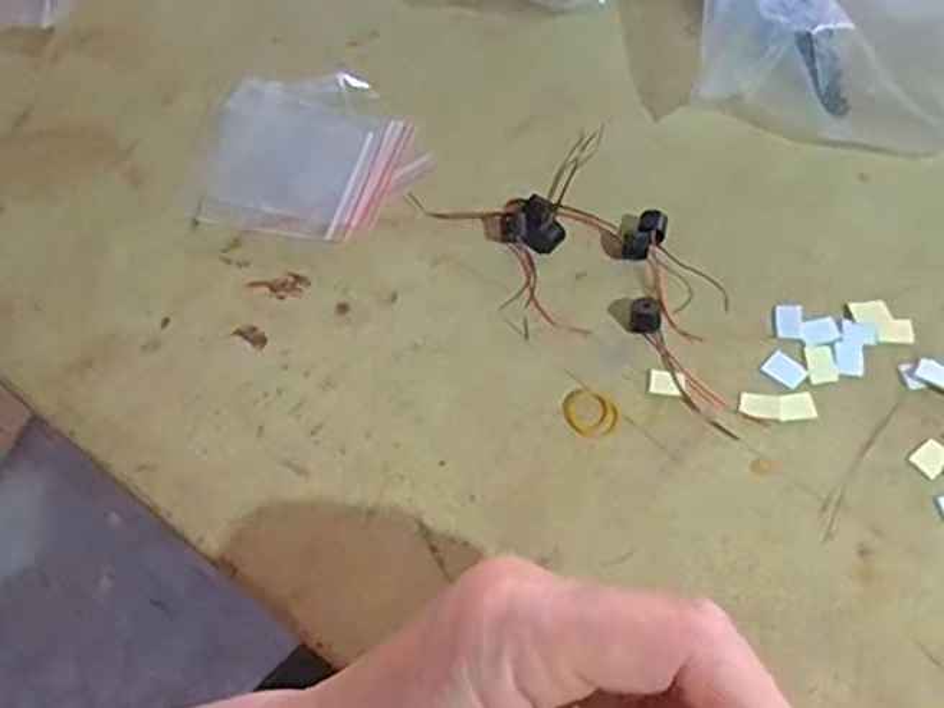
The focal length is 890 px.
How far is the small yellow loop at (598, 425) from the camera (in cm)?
33.2
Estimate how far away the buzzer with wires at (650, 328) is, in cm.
33.8
